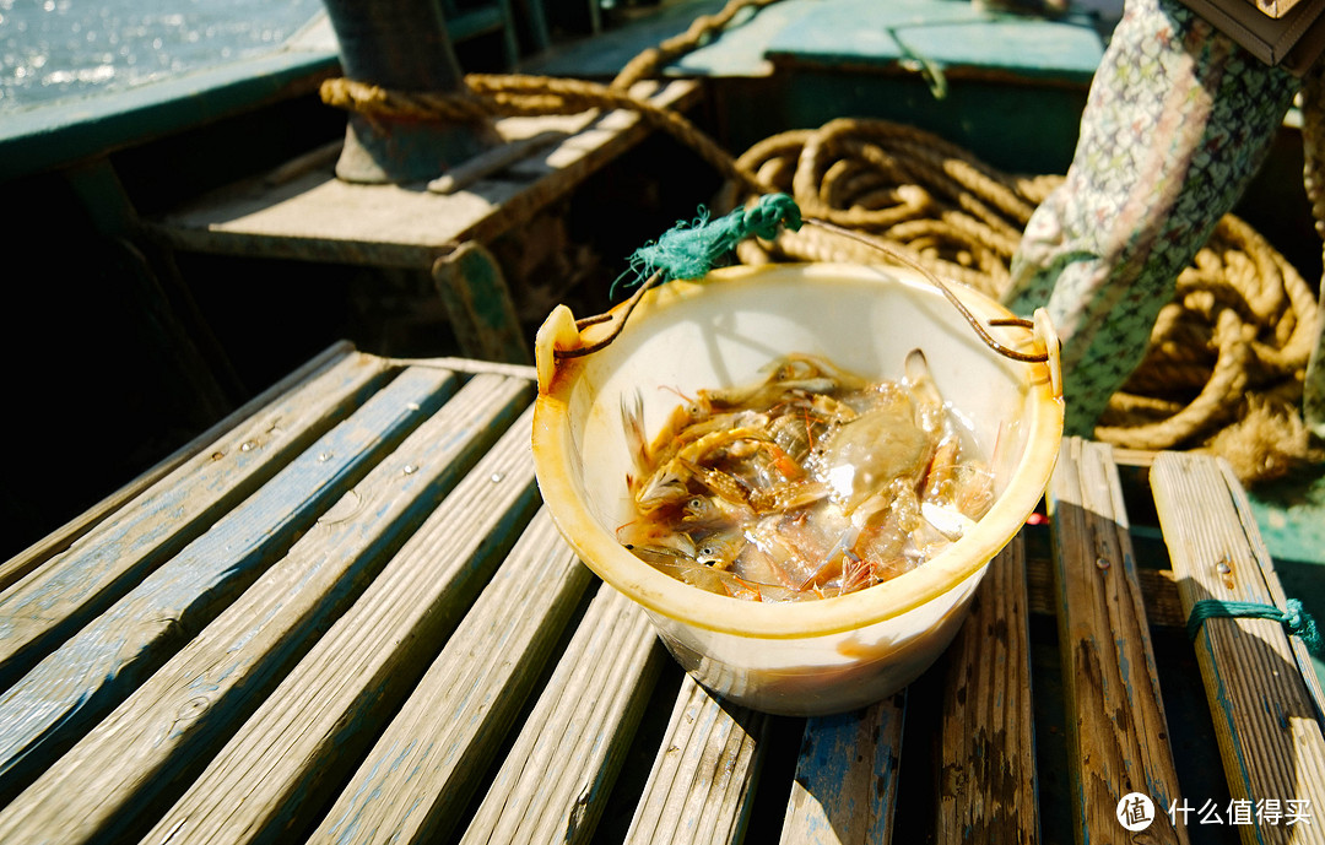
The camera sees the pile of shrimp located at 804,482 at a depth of 507mm.
